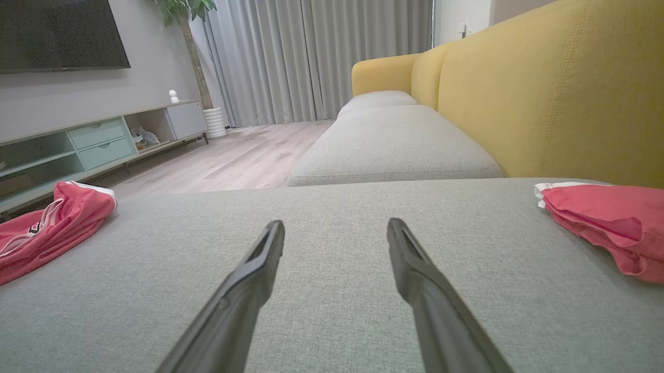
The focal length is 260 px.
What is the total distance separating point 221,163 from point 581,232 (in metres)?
2.303

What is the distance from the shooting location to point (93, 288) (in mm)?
282

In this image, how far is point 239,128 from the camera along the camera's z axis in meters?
3.804

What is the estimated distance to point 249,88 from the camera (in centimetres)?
368.7

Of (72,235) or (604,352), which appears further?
(72,235)

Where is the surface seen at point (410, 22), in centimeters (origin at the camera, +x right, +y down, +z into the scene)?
(94.9, -224.6, 304.1)

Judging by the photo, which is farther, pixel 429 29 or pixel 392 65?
pixel 429 29

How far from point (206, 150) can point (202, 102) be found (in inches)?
39.73

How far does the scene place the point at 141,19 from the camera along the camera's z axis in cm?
251.1

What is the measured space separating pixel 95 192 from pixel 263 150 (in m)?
2.080

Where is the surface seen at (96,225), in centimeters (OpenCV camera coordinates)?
(-39.6, 3.0, 41.8)

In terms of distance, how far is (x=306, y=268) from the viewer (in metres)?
0.265

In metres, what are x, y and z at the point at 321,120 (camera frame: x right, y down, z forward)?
(-0.152, -1.219, 3.608)

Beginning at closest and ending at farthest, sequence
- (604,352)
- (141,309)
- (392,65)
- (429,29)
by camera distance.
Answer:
(604,352)
(141,309)
(392,65)
(429,29)

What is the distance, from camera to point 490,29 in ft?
2.826

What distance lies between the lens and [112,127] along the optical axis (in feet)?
6.300

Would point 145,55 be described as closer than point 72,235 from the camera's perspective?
No

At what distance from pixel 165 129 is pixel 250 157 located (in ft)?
3.400

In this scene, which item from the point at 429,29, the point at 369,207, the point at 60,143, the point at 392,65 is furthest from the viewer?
the point at 429,29

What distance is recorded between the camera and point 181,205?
1.534 feet

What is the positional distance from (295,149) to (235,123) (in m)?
2.174

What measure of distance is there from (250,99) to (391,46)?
208.2cm

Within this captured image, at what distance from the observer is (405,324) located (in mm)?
200
